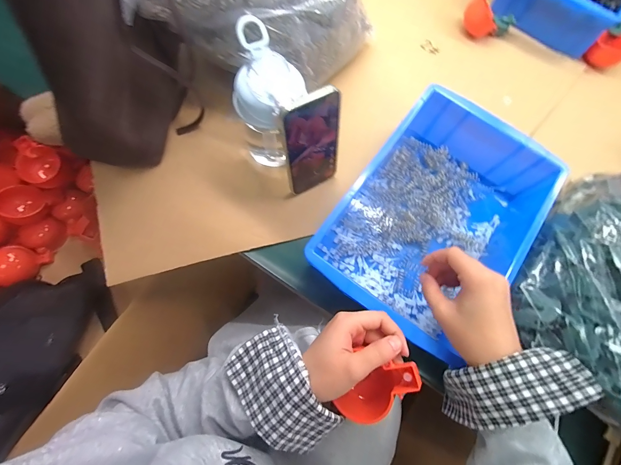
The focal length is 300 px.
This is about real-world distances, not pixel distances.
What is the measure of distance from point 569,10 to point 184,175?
0.709 m

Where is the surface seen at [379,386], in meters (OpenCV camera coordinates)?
(0.066, 0.146, 0.284)

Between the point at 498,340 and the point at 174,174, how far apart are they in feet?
1.394

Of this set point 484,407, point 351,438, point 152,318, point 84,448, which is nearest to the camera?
point 84,448

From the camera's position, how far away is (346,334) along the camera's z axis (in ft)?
0.912

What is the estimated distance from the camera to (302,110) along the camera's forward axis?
0.311m

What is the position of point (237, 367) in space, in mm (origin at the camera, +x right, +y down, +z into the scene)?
(-72, 134, 296)

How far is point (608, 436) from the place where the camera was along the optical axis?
355 mm

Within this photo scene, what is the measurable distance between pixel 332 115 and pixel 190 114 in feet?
0.761

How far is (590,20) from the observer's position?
1.677ft

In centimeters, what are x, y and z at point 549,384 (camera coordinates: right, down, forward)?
(18.6, 11.9, 23.3)

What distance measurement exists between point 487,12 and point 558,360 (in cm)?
59.4

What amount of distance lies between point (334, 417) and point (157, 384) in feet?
0.664

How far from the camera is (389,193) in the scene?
1.391 feet

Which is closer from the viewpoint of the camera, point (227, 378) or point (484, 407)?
point (484, 407)

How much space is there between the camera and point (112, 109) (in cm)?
31.0

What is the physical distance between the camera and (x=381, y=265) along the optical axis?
0.400m

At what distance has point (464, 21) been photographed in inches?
22.10

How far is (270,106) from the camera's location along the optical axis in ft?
1.036

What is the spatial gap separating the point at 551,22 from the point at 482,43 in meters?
0.122

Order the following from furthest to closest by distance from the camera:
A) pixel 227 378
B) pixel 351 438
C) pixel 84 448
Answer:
pixel 351 438
pixel 227 378
pixel 84 448

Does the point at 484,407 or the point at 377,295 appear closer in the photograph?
the point at 484,407

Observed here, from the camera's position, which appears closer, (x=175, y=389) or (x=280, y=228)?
(x=175, y=389)
